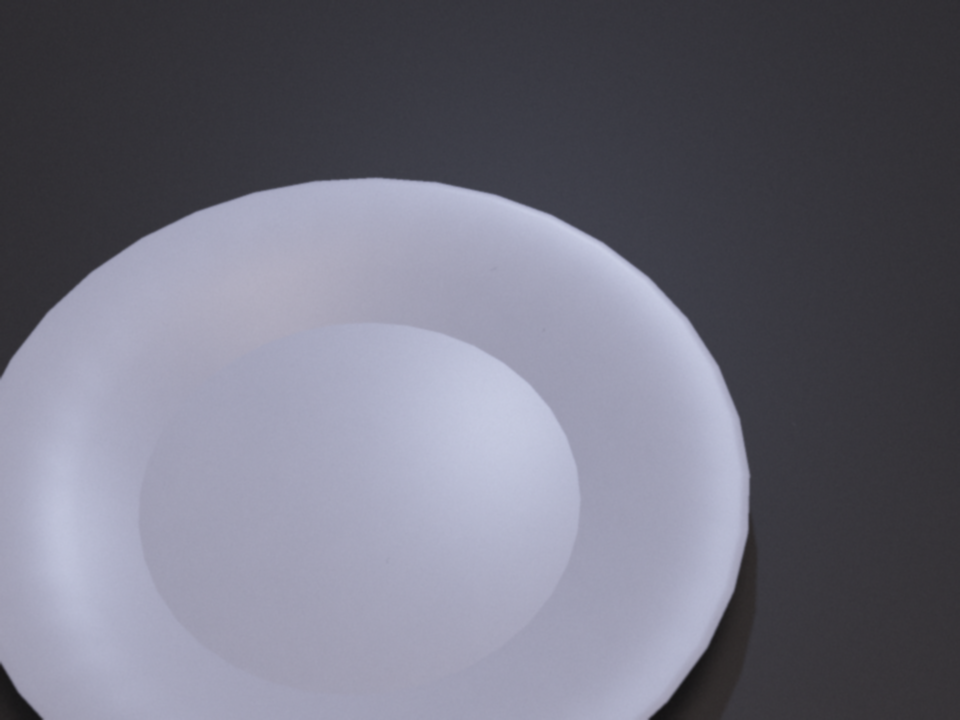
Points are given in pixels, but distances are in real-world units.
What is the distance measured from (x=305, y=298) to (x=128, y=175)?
9.0cm

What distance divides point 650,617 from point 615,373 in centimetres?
8.9

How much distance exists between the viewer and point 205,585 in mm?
590

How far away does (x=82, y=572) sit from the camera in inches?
23.05

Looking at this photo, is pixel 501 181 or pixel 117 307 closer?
pixel 117 307

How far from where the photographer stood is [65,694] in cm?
55.4

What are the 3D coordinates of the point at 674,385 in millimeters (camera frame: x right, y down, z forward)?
(60, 8, 619)

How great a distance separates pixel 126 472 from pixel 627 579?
0.16 metres

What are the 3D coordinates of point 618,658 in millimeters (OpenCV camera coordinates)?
(39, 84, 564)

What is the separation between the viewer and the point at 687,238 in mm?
675

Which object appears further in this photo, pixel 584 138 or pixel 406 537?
pixel 584 138

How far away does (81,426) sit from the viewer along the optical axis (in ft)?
2.02

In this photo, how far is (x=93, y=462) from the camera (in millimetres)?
610

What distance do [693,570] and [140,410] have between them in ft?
0.59

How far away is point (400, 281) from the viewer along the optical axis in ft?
2.14

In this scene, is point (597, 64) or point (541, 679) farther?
point (597, 64)

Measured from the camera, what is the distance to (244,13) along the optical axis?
0.74 m
